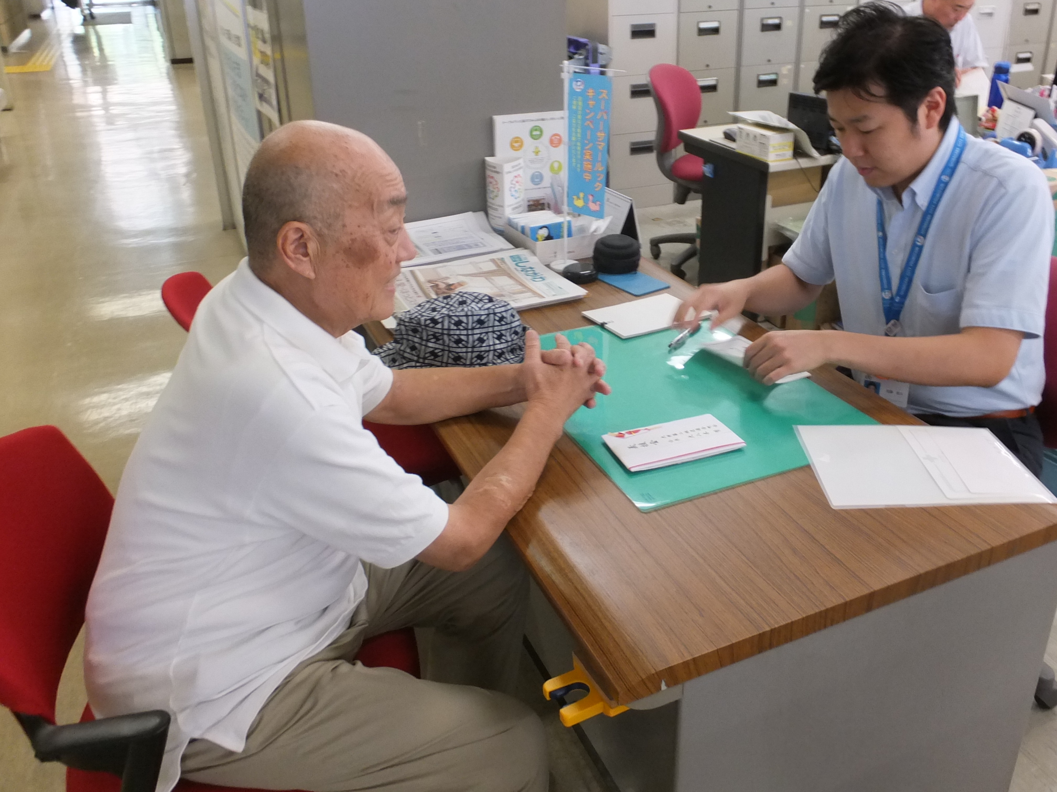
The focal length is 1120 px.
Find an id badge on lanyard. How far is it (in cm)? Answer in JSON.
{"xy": [906, 274], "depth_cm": 165.9}
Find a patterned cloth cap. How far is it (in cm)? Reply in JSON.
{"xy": [455, 333], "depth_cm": 161.4}
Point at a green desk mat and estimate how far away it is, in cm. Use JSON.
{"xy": [696, 397], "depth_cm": 152.5}
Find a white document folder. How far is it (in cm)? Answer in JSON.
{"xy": [915, 466], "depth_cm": 138.0}
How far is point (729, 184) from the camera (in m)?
3.076
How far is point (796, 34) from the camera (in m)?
4.698
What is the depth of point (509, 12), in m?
2.120
